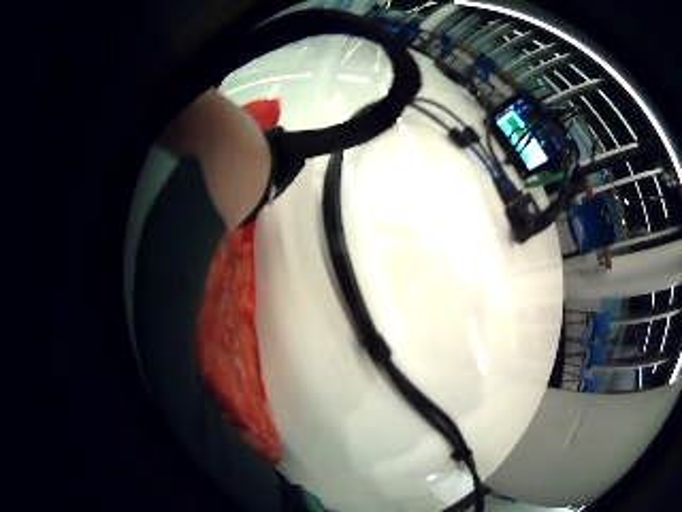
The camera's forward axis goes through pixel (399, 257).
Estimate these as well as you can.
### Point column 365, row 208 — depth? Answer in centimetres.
Roughly 9.1 centimetres from the viewpoint.

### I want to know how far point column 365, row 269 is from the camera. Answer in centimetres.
The depth is 8.3 centimetres.

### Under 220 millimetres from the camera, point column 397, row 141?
yes

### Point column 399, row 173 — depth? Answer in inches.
Around 4.2 inches.

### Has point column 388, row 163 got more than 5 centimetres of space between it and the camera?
yes

